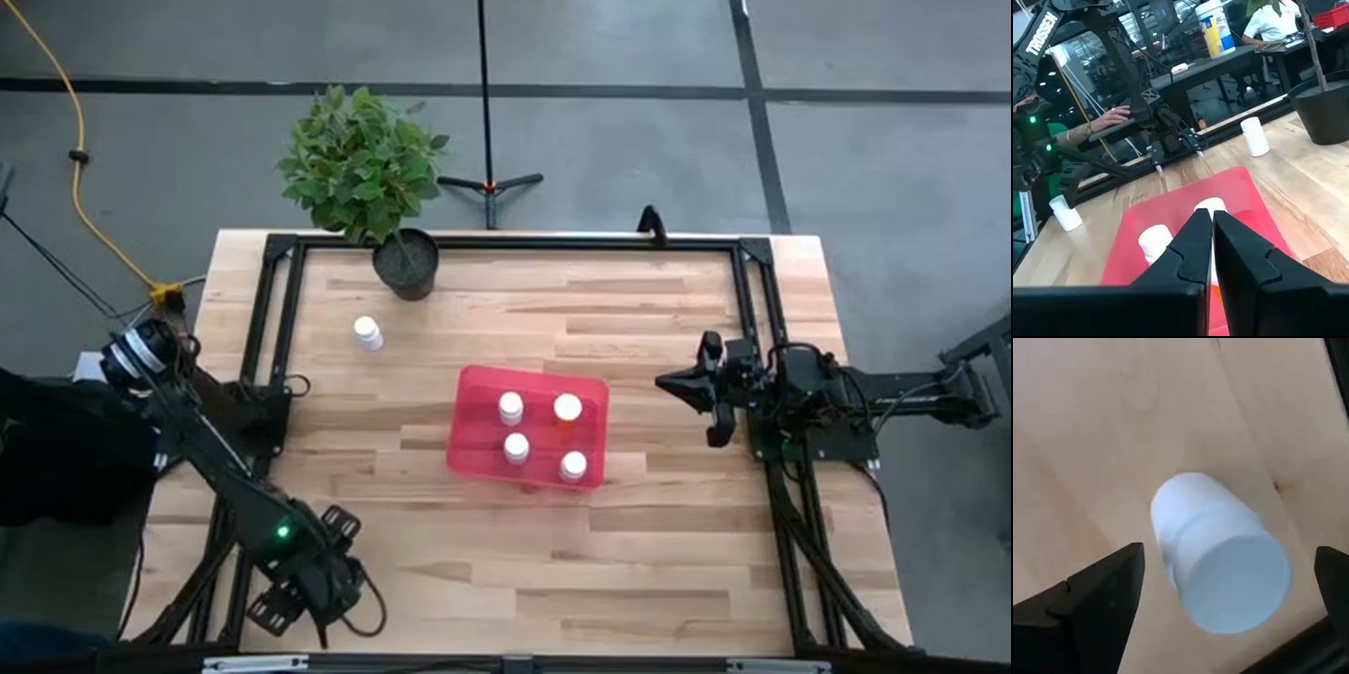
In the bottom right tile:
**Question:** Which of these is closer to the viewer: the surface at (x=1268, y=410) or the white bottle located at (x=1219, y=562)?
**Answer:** The white bottle located at (x=1219, y=562), it seems.

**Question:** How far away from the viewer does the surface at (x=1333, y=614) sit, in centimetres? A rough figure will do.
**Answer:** Approximately 9 centimetres.

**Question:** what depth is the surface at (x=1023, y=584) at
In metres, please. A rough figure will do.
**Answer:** About 0.17 metres.

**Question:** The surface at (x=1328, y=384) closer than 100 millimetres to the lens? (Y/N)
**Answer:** N.

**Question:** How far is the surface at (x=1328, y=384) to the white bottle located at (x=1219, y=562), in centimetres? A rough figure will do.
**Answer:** My estimate is 14 centimetres.

